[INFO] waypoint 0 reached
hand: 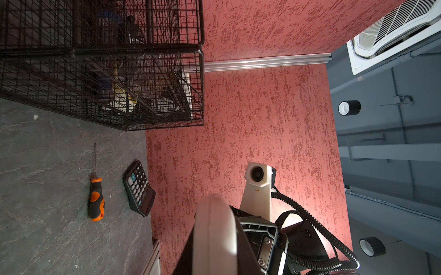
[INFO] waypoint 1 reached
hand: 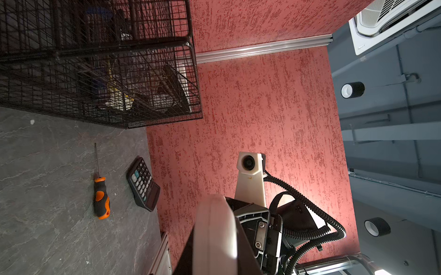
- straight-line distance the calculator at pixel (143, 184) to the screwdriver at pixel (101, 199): 19.9 cm
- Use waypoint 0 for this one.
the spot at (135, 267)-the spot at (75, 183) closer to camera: The spot at (75, 183)
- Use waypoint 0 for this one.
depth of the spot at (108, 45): 12.5 cm
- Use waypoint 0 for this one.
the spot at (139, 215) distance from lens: 54.7 cm
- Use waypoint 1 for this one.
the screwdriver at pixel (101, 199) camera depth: 32.4 cm
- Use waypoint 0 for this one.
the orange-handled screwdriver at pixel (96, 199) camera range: 31.8 cm
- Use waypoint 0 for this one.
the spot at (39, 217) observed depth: 22.2 cm
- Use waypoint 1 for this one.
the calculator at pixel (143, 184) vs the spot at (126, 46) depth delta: 39.8 cm
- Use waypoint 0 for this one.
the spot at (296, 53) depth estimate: 79.0 cm
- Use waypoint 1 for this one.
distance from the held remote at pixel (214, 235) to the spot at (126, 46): 14.0 cm
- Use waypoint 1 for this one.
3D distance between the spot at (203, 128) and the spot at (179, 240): 50.6 cm
